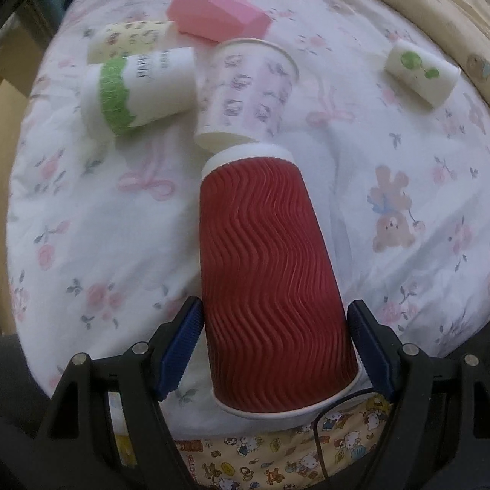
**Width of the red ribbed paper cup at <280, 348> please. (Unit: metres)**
0.062 metres.

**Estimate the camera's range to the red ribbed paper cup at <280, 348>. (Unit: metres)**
0.082 metres.

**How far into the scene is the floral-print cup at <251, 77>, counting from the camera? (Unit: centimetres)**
11.3 centimetres.

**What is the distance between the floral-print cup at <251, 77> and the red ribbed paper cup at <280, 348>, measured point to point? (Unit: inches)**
5.6 inches.

